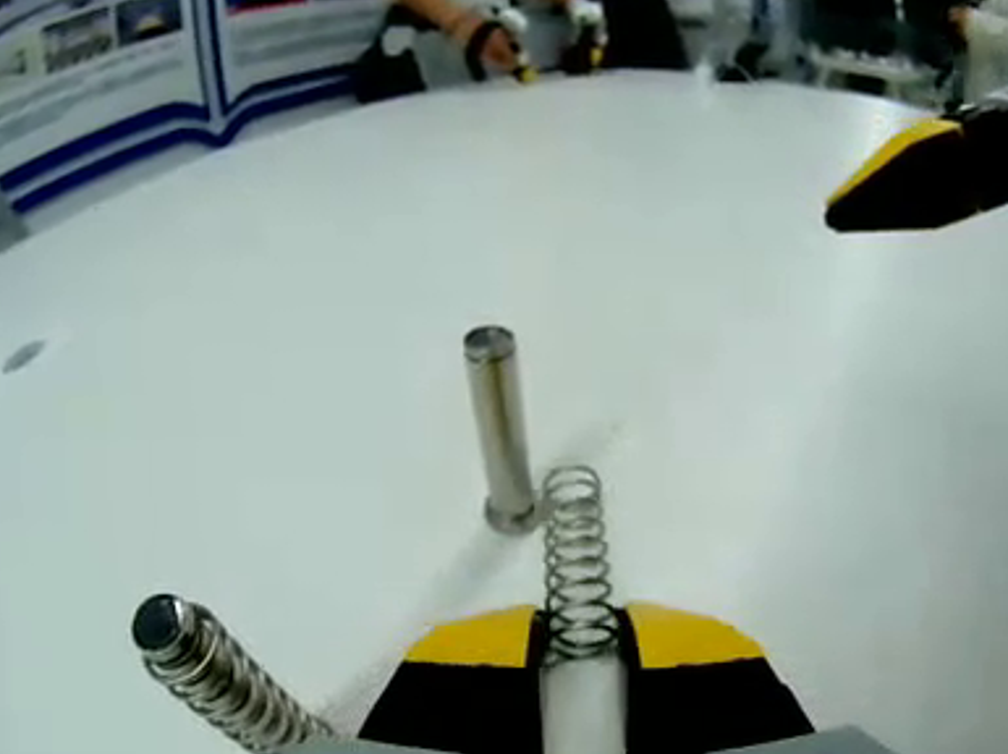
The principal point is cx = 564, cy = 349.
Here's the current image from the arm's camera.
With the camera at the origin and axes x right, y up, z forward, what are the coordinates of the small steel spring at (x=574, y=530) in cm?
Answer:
0.2, -5.0, 14.6
